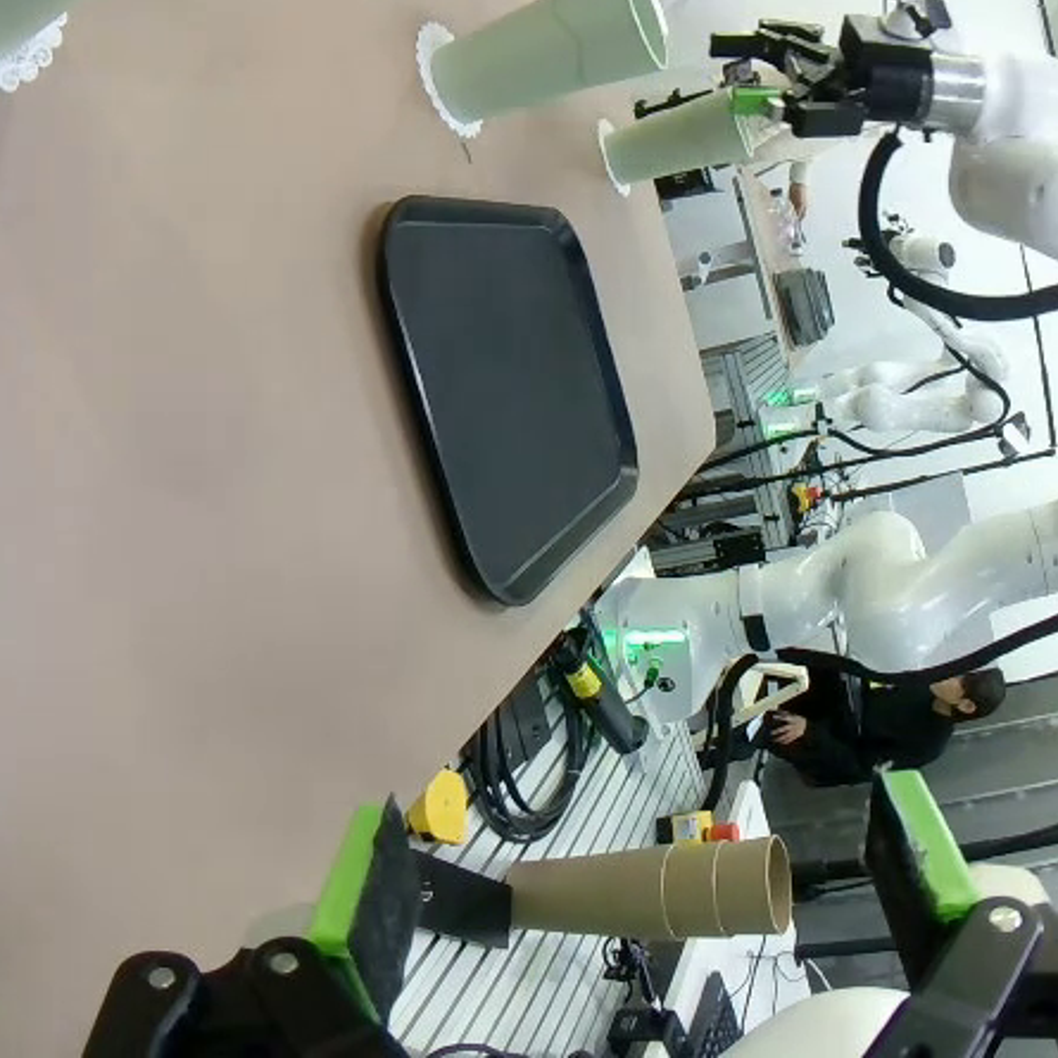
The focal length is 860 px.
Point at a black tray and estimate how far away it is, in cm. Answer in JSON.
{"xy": [509, 393], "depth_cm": 60.1}
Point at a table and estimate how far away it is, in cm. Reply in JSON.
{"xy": [143, 586], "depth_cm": 26.9}
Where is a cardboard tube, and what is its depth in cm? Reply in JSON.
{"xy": [643, 888], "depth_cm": 65.4}
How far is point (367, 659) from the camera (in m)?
0.390
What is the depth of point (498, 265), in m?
0.624
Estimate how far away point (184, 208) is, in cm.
31.5
